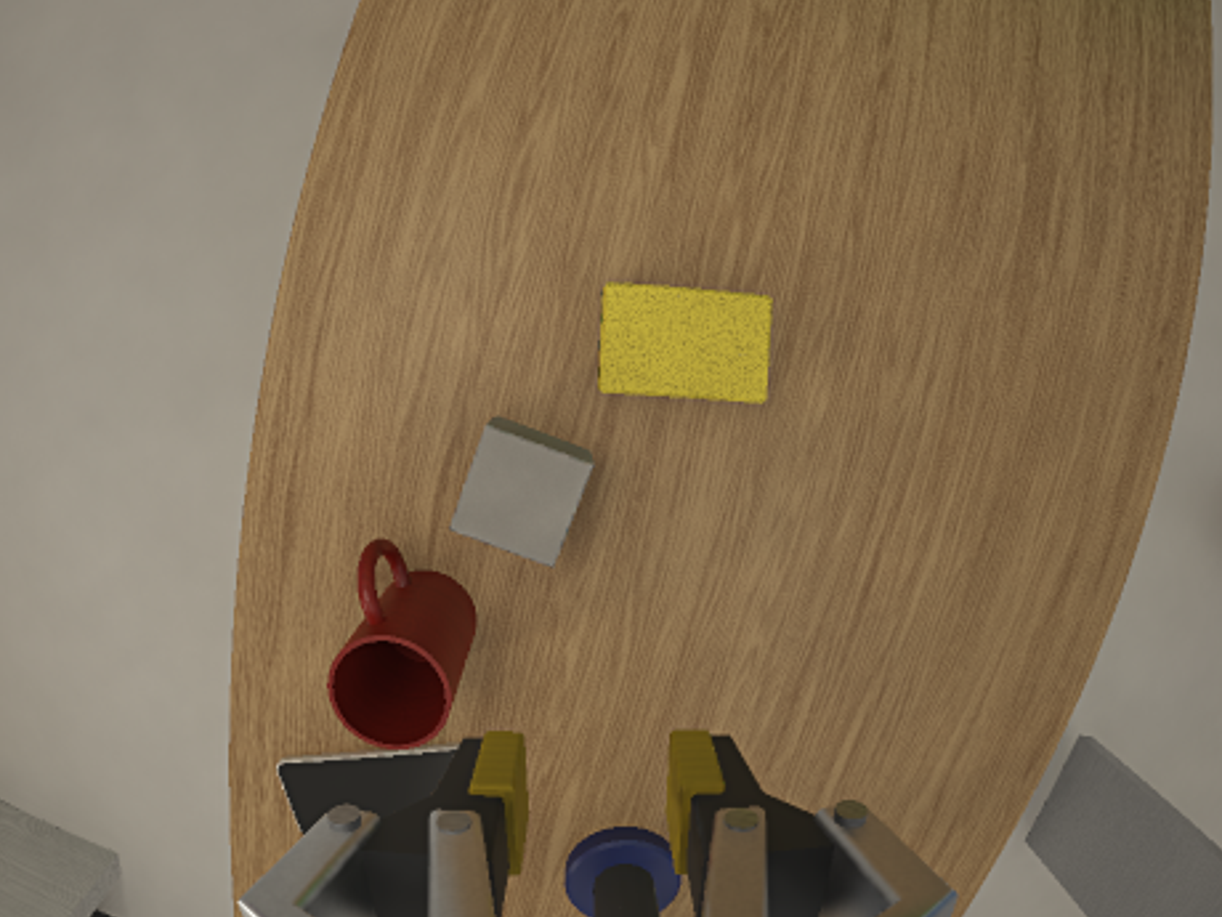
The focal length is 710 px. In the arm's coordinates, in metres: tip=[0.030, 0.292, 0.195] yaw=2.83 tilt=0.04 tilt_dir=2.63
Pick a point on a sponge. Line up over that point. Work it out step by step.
Sponge: pixel (684, 344)
Spot straight below the gripper: (576, 484)
Error right in the image ≈ 0.063 m
Error up in the image ≈ 0.075 m
Image right, in the arm's axes = (cos(yaw), sin(yaw)) = (cos(2.83), sin(2.83)) = (-0.952, 0.307)
Image up, in the arm's axes = (-sin(yaw), cos(yaw)) = (-0.307, -0.952)
Move = error right × image right + error up × image up = 0.063 × (-0.952, 0.307) + 0.075 × (-0.307, -0.952) = (-0.083, -0.052) m
New position = tip + move = (0.030, 0.292) + (-0.083, -0.052) = (-0.053, 0.240) m
Distance to move = √((-0.083)² + (-0.052)²) = 0.098 m
Lined up to begin with (within 0.02 m)? 0.098 ≥ 0.02, so no
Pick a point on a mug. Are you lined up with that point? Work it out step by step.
Mug: pixel (397, 676)
Spot straight below the gripper: (576, 484)
Error right in the image ≈ -0.114 m
Error up in the image ≈ -0.124 m
Image right, in the arm's axes = (cos(yaw), sin(yaw)) = (cos(2.83), sin(2.83)) = (-0.952, 0.307)
Image up, in the arm's axes = (-sin(yaw), cos(yaw)) = (-0.307, -0.952)
Move = error right × image right + error up × image up = -0.114 × (-0.952, 0.307) + (-0.124) × (-0.307, -0.952) = (0.147, 0.083) m
New position = tip + move = (0.030, 0.292) + (0.147, 0.083) = (0.177, 0.375) m
Distance to move = √(0.147² + 0.083²) = 0.169 m
Lined up (within 0.02 m)? 0.169 ≥ 0.02, so no
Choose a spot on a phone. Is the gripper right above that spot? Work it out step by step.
Phone: pixel (362, 780)
Spot straight below the gripper: (576, 484)
Error right in the image ≈ -0.159 m
Error up in the image ≈ -0.223 m
Image right, in the arm's axes = (cos(yaw), sin(yaw)) = (cos(2.83), sin(2.83)) = (-0.952, 0.307)
Image up, in the arm's axes = (-sin(yaw), cos(yaw)) = (-0.307, -0.952)
Move = error right × image right + error up × image up = -0.159 × (-0.952, 0.307) + (-0.223) × (-0.307, -0.952) = (0.220, 0.163) m
New position = tip + move = (0.030, 0.292) + (0.220, 0.163) = (0.250, 0.455) m
Distance to move = √(0.220² + 0.163²) = 0.274 m
Lined up (within 0.02 m)? 0.274 ≥ 0.02, so no
